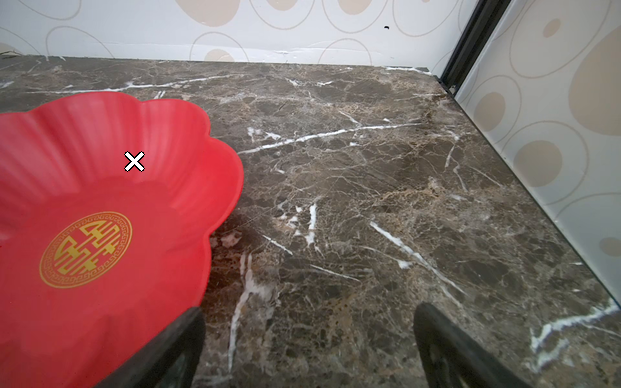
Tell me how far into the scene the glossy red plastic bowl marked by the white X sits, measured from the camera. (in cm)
21.2
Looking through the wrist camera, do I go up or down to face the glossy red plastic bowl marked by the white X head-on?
up
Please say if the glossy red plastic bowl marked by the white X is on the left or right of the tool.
left
